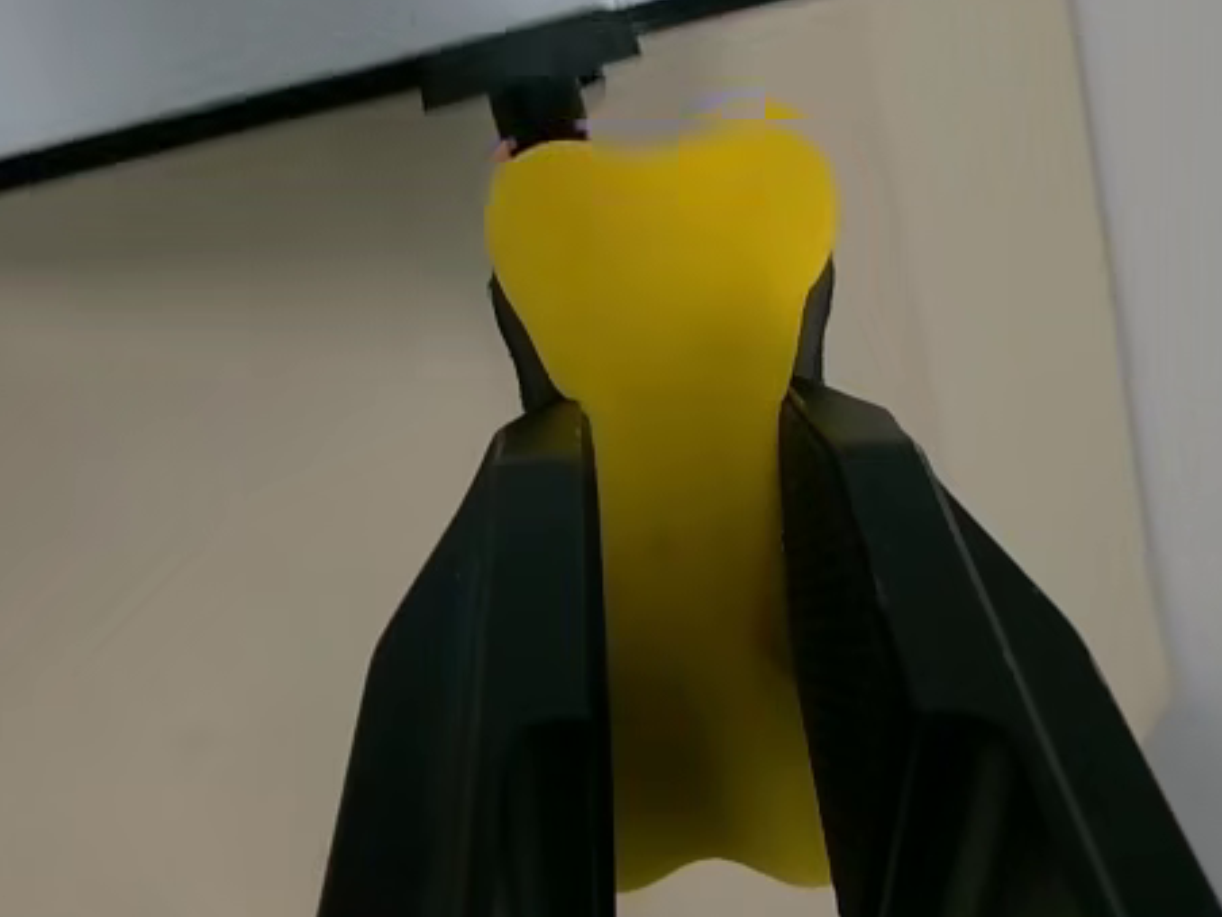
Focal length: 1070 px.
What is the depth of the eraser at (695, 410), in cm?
9.4
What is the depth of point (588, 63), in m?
0.138
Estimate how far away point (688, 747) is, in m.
0.089
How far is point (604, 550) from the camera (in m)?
0.091
